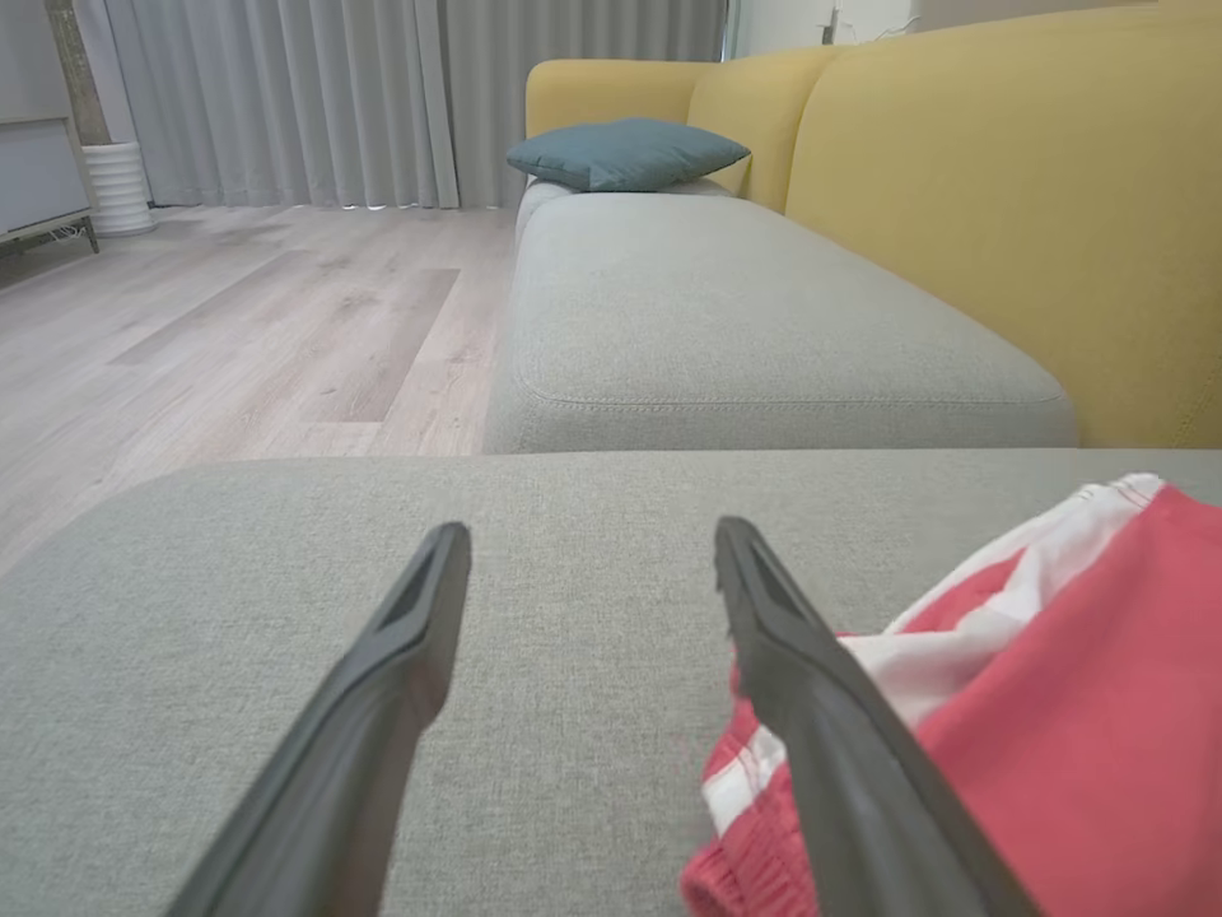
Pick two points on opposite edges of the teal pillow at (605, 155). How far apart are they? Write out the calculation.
Actual span ≈ 63.8 cm
Edge pixels: (507, 158), (748, 151)
Apparent span = √((748 - 507)² + (158 - 151)²) = 241 px
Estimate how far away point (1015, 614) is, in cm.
21.0
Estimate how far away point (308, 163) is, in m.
3.27
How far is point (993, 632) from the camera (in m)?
0.20
